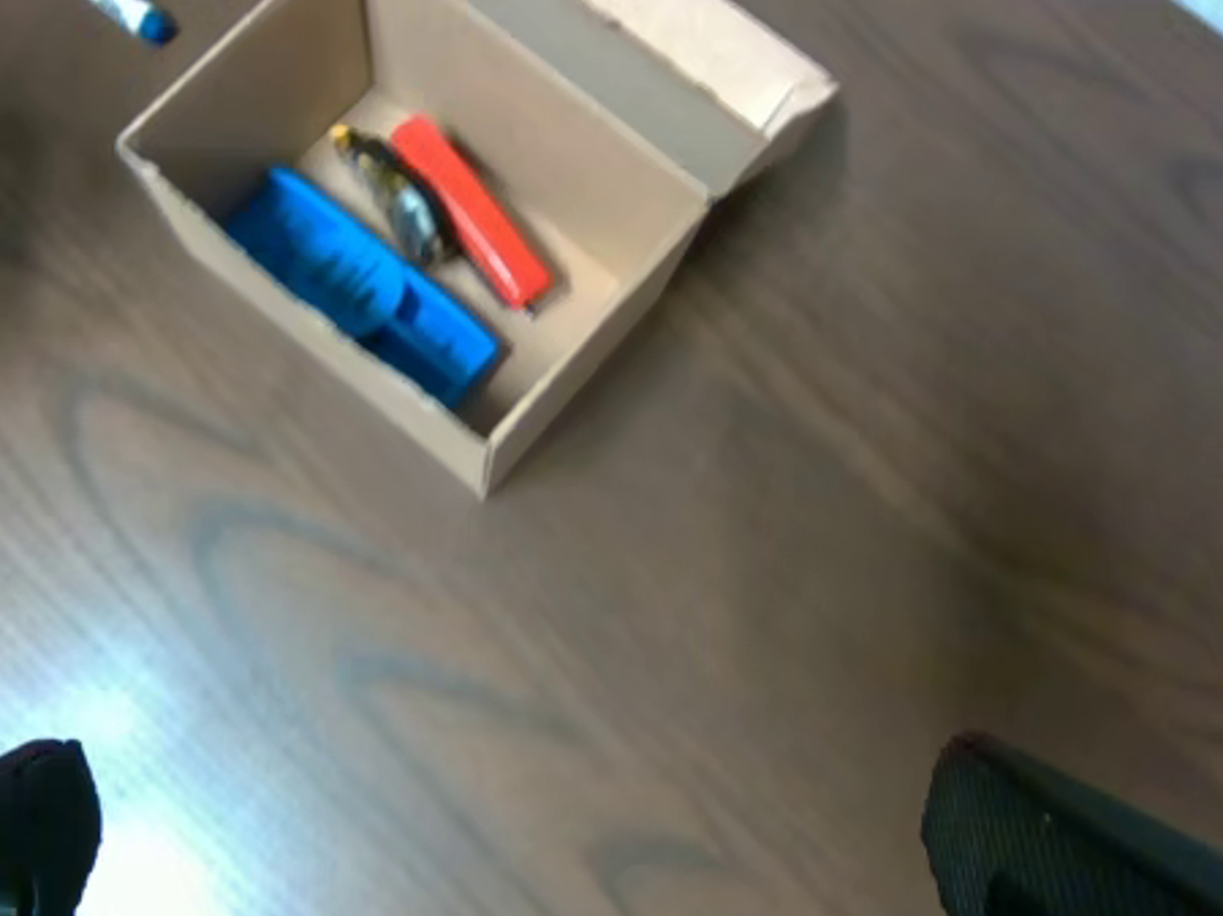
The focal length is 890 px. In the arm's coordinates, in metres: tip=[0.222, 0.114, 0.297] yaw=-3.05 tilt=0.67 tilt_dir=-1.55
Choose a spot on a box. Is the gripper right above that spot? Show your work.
Box: pixel (688, 118)
Spot straight below the gripper: (467, 721)
Error right in the image ~ 0.103 m
Error up in the image ~ 0.289 m
Image right, in the arm's axes = (cos(yaw), sin(yaw)) = (cos(-3.05), sin(-3.05)) = (-0.996, -0.091)
Image up, in the arm's axes = (-sin(yaw), cos(yaw)) = (0.091, -0.996)
Move = error right * image right + error up * image up = 0.103 * (-0.996, -0.091) + 0.289 * (0.091, -0.996) = (-0.076, -0.297) m
Goal = tip + move = (0.222, 0.114) + (-0.076, -0.297) = (0.146, -0.183) m
Distance to move = sqrt((-0.076)**2 + (-0.297)**2) = 0.307 m
Lined up (within 0.02 m)? 0.307 >= 0.02, so no
